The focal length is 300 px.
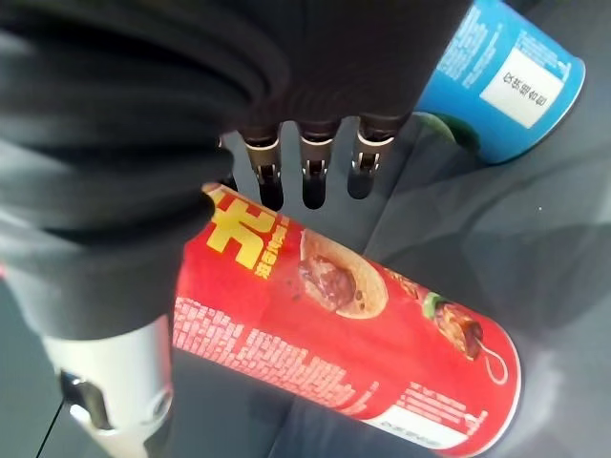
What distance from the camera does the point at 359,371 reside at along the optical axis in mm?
109

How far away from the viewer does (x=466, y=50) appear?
0.154 meters

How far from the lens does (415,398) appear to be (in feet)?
0.370

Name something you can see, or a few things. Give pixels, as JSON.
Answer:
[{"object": "blue can", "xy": [511, 81]}]

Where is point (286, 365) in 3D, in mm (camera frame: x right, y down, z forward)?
(-1, 44, 107)

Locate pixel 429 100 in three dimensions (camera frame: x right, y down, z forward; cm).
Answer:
(8.2, -8.4, 17.7)

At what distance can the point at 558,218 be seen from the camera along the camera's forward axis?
13.7 cm

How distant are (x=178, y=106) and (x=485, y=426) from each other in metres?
0.149

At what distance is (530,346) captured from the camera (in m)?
0.123

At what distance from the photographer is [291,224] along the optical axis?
0.115m

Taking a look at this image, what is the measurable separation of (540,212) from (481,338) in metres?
0.074

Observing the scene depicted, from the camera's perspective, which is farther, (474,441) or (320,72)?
(474,441)

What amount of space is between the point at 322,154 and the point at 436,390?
0.105 meters

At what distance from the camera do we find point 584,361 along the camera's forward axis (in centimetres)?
10.2

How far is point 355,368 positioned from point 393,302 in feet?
0.095

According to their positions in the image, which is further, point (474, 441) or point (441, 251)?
point (441, 251)

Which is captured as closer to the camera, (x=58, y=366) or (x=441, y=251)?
(x=58, y=366)

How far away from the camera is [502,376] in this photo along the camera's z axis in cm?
12.0
